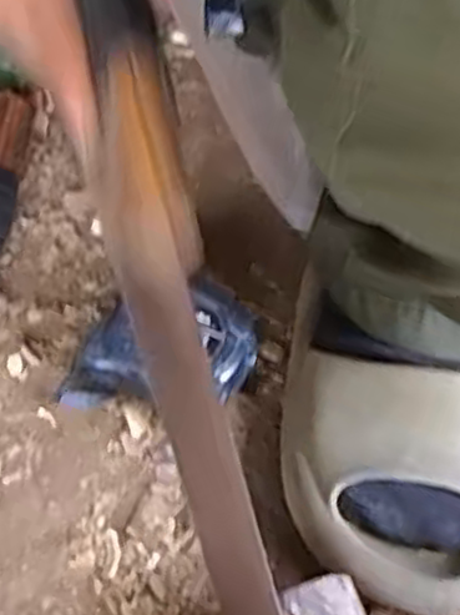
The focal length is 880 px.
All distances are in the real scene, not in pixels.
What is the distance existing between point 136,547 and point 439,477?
156 mm

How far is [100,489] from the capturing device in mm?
480

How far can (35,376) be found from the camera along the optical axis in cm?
52.0

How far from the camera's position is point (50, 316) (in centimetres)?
54.6

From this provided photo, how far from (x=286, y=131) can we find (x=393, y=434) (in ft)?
0.66

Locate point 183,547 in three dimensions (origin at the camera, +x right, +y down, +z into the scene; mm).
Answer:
(-24, 121, 460)

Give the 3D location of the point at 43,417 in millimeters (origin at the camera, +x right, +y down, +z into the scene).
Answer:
(-107, 61, 502)

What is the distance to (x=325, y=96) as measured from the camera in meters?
0.23

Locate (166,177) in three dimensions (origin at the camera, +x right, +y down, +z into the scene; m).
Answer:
(-0.023, -0.046, 0.307)

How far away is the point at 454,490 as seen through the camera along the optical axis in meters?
0.44

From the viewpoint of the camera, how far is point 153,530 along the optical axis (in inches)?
18.27

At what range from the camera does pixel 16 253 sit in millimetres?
586

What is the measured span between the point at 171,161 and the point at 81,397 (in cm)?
22.5

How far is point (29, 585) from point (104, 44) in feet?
0.91

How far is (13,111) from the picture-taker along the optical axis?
628 mm

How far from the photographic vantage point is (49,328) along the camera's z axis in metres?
0.54

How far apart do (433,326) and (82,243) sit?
250 millimetres
